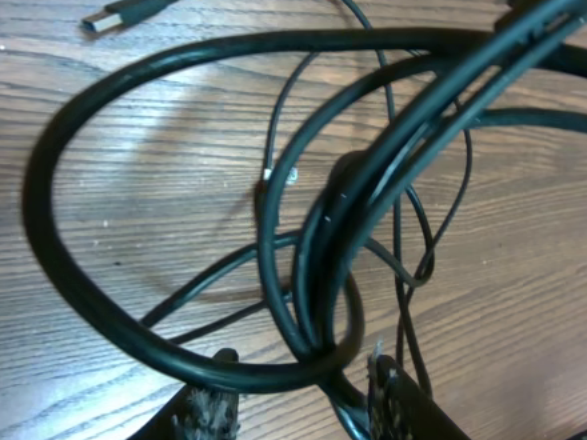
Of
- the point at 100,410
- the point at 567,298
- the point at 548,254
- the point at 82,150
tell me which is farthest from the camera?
the point at 567,298

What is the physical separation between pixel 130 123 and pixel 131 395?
0.15m

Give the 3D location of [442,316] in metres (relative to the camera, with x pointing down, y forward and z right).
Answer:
(0.077, 0.340, 0.118)

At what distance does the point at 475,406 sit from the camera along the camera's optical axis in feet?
1.25

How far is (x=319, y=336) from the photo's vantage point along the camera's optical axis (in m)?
0.09

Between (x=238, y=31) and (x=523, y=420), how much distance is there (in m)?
0.44

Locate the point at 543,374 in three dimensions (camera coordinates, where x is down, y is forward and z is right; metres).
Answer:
(0.154, 0.419, 0.250)

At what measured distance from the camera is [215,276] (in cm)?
25.1

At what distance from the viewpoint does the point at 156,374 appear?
0.807 ft

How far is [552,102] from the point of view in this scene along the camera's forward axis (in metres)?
0.35

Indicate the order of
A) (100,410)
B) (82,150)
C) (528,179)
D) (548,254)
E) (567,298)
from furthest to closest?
(567,298) → (548,254) → (528,179) → (100,410) → (82,150)

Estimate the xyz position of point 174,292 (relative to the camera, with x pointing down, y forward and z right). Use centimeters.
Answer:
(4.0, 24.2, -6.6)

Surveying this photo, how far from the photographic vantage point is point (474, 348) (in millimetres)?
365

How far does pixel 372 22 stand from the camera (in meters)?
0.27

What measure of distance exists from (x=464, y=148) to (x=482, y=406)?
23.6 centimetres

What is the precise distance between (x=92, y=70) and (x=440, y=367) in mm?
322

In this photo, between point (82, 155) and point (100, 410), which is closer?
point (82, 155)

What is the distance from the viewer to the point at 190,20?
0.725 feet

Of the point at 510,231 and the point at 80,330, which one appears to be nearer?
the point at 80,330

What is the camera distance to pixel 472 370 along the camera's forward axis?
36.9 centimetres

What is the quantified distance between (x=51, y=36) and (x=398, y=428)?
0.21 metres

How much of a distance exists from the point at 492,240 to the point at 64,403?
318 mm
